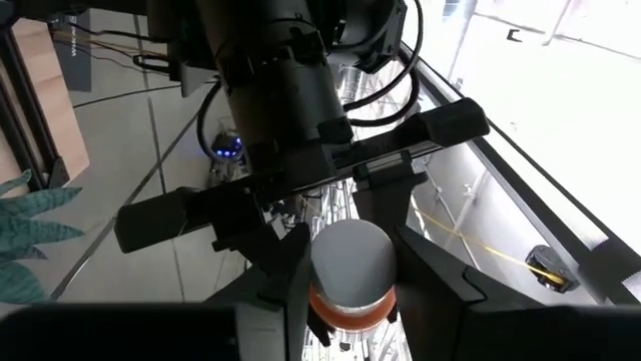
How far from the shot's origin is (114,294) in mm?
2593

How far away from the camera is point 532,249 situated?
281.9cm

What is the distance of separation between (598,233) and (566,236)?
15.5 cm

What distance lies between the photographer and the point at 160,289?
344.2 centimetres

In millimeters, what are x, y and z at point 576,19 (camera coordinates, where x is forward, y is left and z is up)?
(2665, -2111, 1347)

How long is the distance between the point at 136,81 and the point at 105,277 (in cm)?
159.1

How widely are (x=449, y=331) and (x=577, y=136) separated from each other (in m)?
2.955

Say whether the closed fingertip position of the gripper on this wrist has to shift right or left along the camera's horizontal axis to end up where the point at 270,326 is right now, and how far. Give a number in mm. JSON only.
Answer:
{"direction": "left", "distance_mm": 18}

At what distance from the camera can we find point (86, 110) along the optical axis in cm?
207.9

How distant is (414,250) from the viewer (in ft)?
0.270

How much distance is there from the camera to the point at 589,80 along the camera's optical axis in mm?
2388

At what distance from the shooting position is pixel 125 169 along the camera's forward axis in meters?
2.639

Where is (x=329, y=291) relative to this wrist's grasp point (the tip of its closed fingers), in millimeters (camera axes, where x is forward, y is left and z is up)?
(-19, 8, -12)

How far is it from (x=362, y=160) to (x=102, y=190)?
106.66 inches

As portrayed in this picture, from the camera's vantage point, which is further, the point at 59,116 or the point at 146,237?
the point at 59,116

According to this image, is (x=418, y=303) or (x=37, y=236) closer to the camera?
(x=418, y=303)

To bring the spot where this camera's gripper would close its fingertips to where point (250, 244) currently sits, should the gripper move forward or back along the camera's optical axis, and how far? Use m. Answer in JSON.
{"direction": "forward", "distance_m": 0.042}

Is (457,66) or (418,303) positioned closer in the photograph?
(418,303)

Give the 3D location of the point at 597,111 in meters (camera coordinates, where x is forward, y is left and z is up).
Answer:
(2.260, -1.940, 0.498)

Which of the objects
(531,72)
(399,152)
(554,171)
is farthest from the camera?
(531,72)

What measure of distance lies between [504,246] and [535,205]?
1104 millimetres

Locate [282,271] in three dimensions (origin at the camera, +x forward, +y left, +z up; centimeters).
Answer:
(7.1, 0.8, -1.9)

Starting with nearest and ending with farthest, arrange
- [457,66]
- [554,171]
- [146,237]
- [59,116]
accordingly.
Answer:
[146,237]
[59,116]
[554,171]
[457,66]

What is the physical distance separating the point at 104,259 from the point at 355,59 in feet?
9.242

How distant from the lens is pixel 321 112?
0.157 meters

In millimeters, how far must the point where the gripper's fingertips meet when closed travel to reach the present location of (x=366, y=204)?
64

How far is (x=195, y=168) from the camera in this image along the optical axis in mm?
4292
